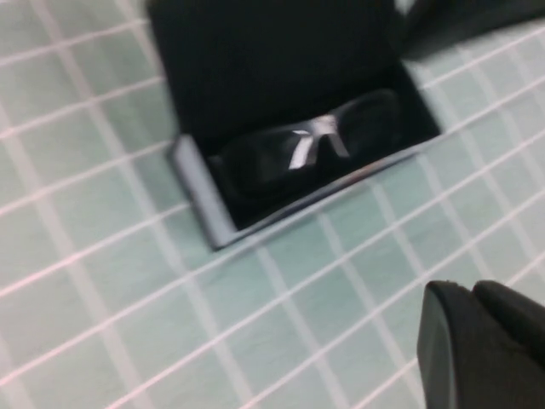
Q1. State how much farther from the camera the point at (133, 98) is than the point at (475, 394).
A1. 248 millimetres

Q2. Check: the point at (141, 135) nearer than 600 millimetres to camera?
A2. yes

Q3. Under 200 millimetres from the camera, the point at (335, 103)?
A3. no

